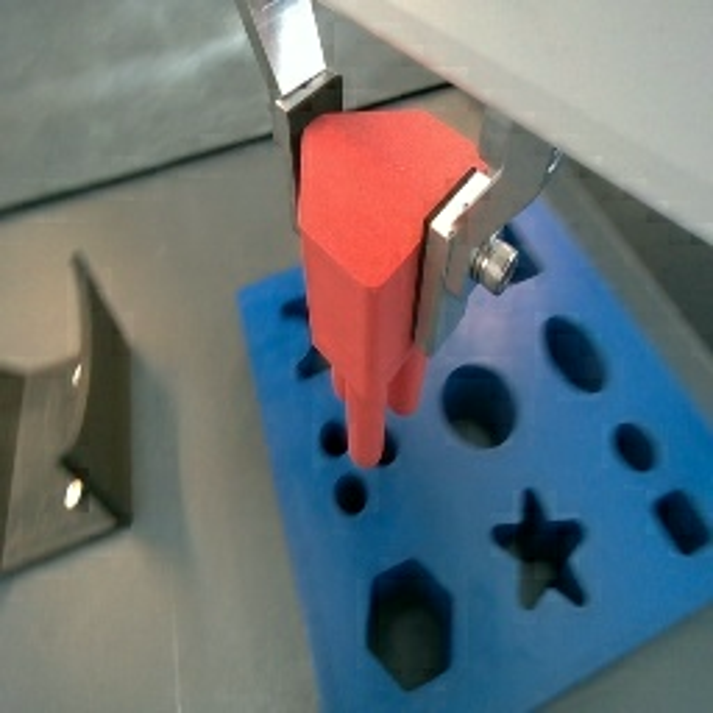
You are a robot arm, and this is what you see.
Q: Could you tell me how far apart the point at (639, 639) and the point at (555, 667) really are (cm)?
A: 4 cm
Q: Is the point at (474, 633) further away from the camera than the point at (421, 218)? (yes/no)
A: Yes
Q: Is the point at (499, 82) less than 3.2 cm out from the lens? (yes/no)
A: No
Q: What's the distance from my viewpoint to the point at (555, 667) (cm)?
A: 19 cm
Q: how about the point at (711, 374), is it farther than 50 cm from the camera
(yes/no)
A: No
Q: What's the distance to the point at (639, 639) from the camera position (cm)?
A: 19 cm
